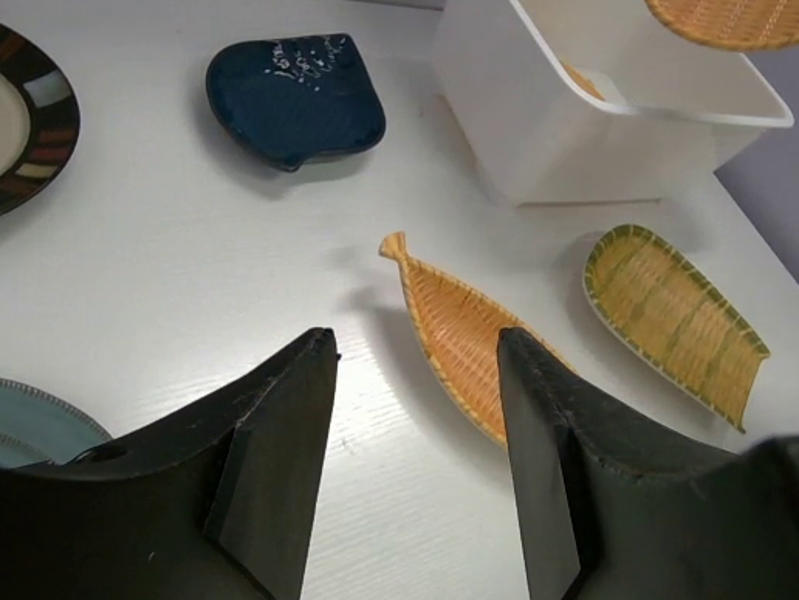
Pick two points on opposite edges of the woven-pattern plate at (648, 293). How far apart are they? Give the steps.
Real span ≈ 20.6 cm
Edge pixels: (597, 243), (748, 394)
Span in pixels = √((748 − 597)² + (394 − 243)²) = 214 px
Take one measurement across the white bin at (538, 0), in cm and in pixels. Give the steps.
Real span ≈ 34.4 cm
Edge pixels: (436, 42), (759, 134)
Span in pixels = √((759 − 436)² + (134 − 42)²) = 336 px
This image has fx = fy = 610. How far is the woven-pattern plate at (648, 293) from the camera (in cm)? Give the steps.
Distance from the camera = focal length × real span / span in pixels = 610 × 20.6 / 214 = 58.7 cm
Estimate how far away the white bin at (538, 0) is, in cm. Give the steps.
Distance from the camera = focal length × real span / span in pixels = 610 × 34.4 / 336 = 62.5 cm
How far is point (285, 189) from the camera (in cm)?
51.5
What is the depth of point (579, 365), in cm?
54.4
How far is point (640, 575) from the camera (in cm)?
5.6
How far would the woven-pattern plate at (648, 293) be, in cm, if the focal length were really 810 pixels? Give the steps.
Distance from the camera = focal length × real span / span in pixels = 810 × 20.6 / 214 = 78.0 cm
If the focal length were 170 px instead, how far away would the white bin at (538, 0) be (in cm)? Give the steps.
Distance from the camera = focal length × real span / span in pixels = 170 × 34.4 / 336 = 17.4 cm
